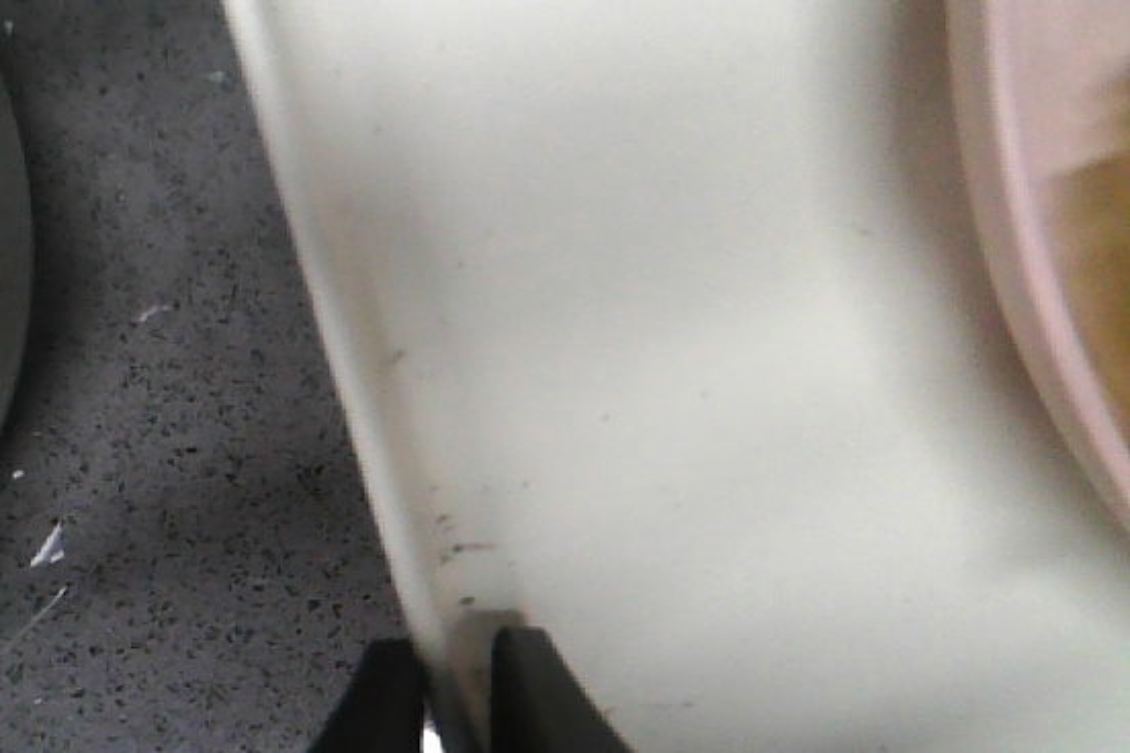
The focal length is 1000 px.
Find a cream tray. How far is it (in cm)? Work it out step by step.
Location: (701, 410)
Endpoints: (392, 565), (1024, 380)
Apparent size = √((1024 - 392)² + (565 - 380)²) = 659 px
Actual size ≈ 8.3 cm
Depth = focal length · actual size / apparent size = 1000 · 8.3 / 659 = 12.6 cm
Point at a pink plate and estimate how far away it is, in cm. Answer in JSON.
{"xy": [1049, 307], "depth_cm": 11.6}
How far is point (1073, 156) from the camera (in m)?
0.128
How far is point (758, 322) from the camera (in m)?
0.123
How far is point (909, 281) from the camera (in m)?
0.124
